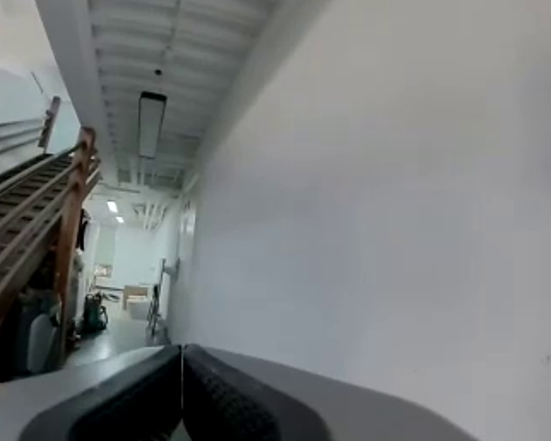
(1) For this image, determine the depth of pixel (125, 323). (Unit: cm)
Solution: 320.3 centimetres.
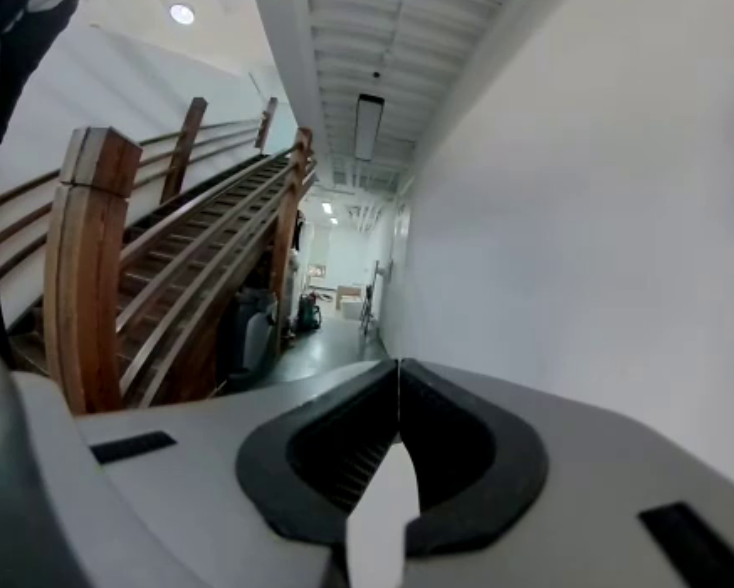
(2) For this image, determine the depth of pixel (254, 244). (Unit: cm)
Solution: 209.4 centimetres.
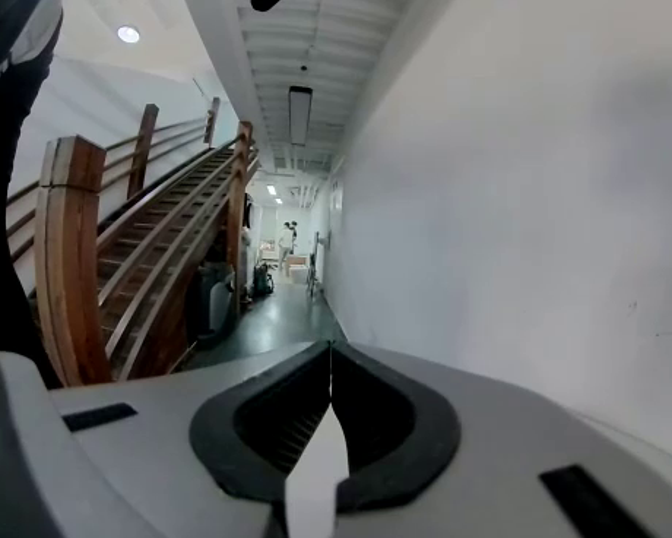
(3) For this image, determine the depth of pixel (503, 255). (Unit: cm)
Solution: 50.1 centimetres.
